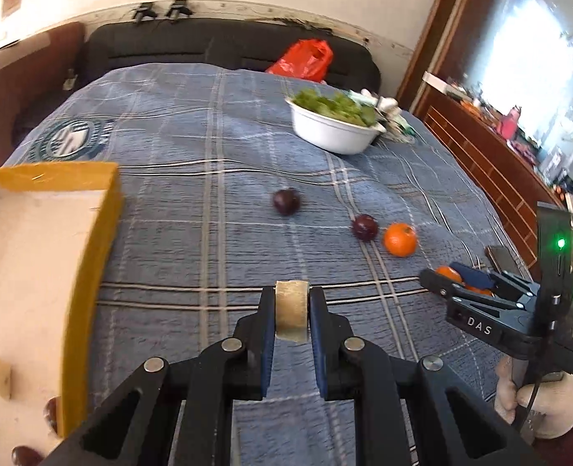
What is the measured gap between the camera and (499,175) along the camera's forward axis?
0.743m

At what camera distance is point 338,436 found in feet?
0.433

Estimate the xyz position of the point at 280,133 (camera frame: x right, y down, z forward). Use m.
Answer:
(-0.009, -0.136, 0.334)

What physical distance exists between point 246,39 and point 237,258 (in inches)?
55.87

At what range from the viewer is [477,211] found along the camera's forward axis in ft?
1.173

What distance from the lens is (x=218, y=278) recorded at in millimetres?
199

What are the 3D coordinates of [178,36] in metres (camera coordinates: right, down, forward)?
(-0.600, -1.066, 0.995)

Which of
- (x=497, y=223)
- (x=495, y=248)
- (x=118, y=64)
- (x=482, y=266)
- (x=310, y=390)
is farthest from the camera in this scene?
(x=118, y=64)

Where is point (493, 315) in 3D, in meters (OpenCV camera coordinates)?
(0.148, 0.060, 0.132)

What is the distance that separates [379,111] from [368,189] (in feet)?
0.707

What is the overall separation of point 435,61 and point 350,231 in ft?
5.135

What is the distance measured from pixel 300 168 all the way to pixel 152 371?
292 millimetres

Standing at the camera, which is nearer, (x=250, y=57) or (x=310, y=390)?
(x=310, y=390)

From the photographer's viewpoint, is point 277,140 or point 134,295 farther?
point 277,140

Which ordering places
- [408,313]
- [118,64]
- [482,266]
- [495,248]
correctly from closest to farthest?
1. [408,313]
2. [482,266]
3. [495,248]
4. [118,64]

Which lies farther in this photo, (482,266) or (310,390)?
(482,266)

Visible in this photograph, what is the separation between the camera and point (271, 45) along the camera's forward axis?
1.152m

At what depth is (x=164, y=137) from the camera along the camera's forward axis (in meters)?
0.295

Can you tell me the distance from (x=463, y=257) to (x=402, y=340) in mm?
156

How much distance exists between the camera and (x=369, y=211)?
0.984ft

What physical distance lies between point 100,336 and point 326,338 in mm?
164

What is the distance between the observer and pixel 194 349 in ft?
0.513

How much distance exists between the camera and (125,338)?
14.5 cm
